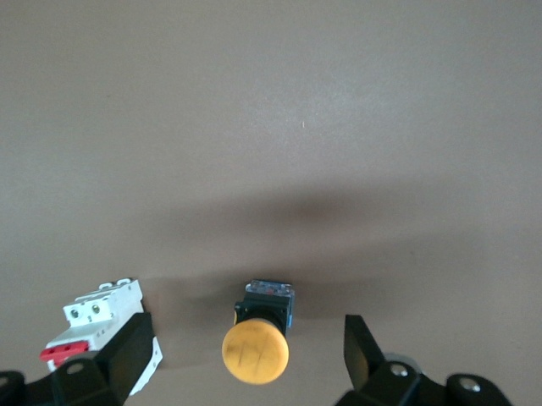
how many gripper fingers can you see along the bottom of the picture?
there are two gripper fingers.
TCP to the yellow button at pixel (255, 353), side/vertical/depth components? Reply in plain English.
Relative to the gripper's fingertips, the yellow button at pixel (255, 353) is positioned 1 mm right, 29 mm down and 20 mm forward.
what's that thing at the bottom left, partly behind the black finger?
it looks like a white circuit breaker with a red switch.
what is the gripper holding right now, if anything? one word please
nothing
